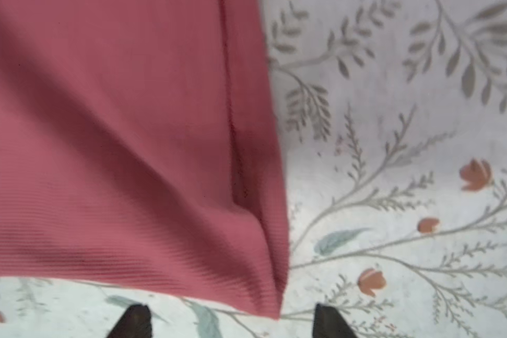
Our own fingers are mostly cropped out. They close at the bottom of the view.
Relative to my gripper, is the ribbed cloth at (3, 107) on the left or the right? -> left
What is the vertical displacement of the ribbed cloth at (3, 107) from the gripper axis in the gripper's own frame? A rough figure will do. -> 3 centimeters up
How far to go forward till I'm level with the ribbed cloth at (3, 107)? A rough figure will do. -> about 7 centimeters
